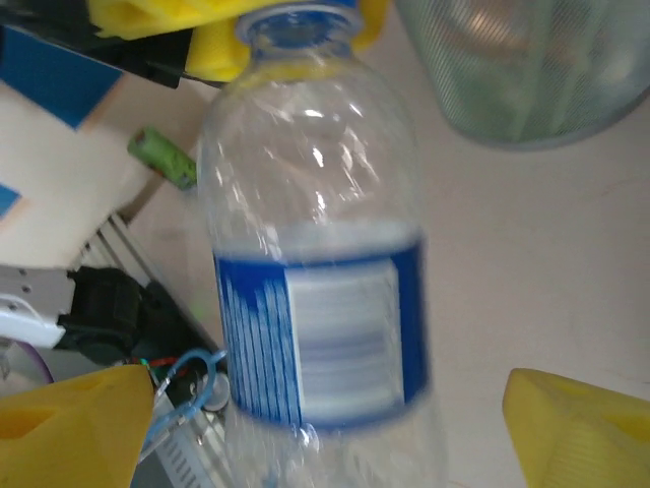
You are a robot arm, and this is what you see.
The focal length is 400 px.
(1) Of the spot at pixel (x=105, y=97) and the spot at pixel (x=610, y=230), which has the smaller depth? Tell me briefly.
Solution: Pretty sure it's the spot at pixel (x=610, y=230).
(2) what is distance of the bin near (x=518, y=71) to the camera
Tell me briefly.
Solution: The bin near (x=518, y=71) sits about 0.305 metres away.
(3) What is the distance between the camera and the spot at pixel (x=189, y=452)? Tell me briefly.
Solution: About 0.423 metres.
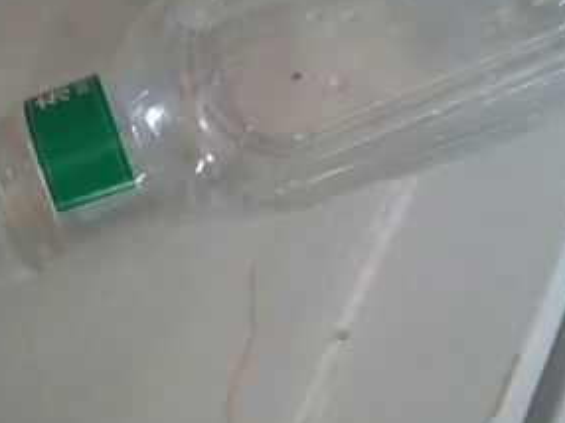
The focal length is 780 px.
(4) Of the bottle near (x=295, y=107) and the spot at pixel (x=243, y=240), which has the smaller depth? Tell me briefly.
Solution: Pretty sure it's the bottle near (x=295, y=107).
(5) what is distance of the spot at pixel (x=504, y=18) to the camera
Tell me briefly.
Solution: The spot at pixel (x=504, y=18) sits about 0.177 metres away.
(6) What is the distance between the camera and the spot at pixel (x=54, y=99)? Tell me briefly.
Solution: About 0.171 metres.
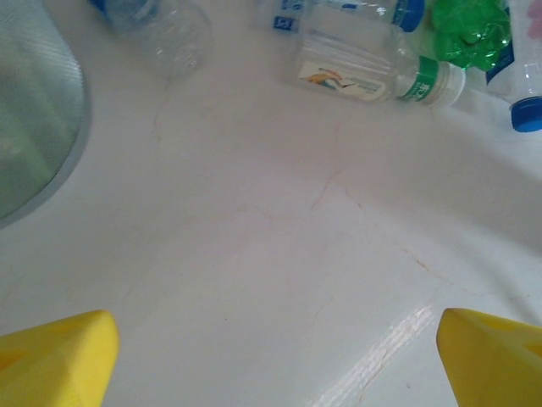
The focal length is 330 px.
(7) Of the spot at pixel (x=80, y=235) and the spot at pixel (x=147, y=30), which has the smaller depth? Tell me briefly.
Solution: Pretty sure it's the spot at pixel (x=80, y=235).
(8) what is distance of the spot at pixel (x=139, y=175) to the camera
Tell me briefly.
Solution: The spot at pixel (x=139, y=175) sits about 0.286 metres away.
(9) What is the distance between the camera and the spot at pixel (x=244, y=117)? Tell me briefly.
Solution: About 0.309 metres.
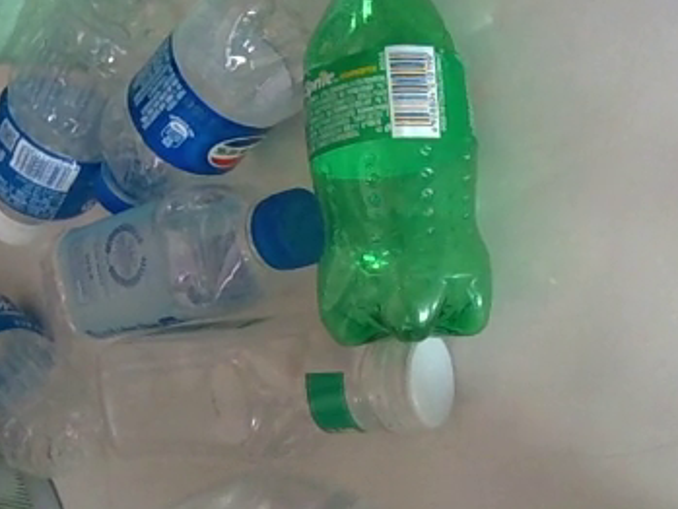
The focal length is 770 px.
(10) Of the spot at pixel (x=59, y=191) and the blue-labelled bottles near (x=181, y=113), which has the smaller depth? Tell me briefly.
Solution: Pretty sure it's the blue-labelled bottles near (x=181, y=113).
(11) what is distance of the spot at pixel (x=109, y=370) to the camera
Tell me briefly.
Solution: The spot at pixel (x=109, y=370) sits about 0.359 metres away.
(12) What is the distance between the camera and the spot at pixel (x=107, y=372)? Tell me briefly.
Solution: About 0.360 metres.
